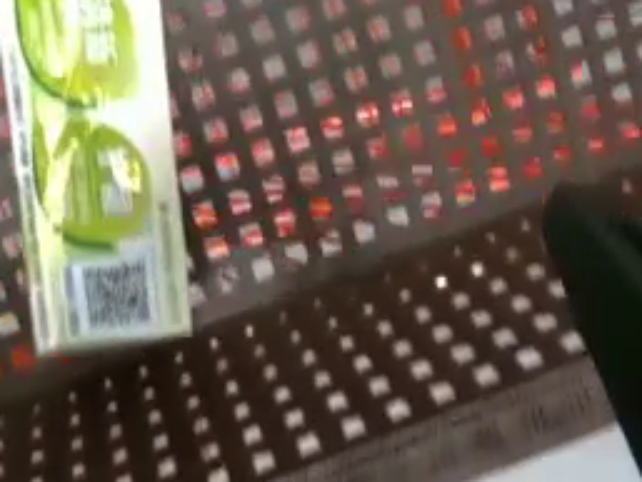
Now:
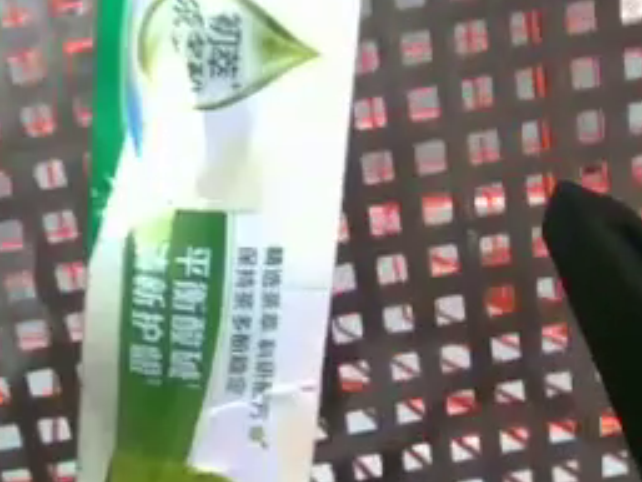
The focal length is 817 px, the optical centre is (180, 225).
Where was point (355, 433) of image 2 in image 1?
[240, 87]
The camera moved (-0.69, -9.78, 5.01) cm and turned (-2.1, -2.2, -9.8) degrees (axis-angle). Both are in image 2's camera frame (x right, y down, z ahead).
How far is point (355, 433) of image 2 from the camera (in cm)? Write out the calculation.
In image 1: (240, 87)
Lens distortion: small
Corrected for the turn = (240, 87) rotated by (2.1, 2.2, 9.8) degrees = (297, 71)
Shift in y = 71 - 433 = -362 px
Pixels from centre = 71 - 225 = -154 px
Depth = (focal length * move down - pixels from centre * move ahead) / shift = (817 * (-9.78) - (-154) * 5.01) / (-362) = (-7990.26 - (-771.54)) / (-362) = -7218.72 / (-362) = 19.9 cm
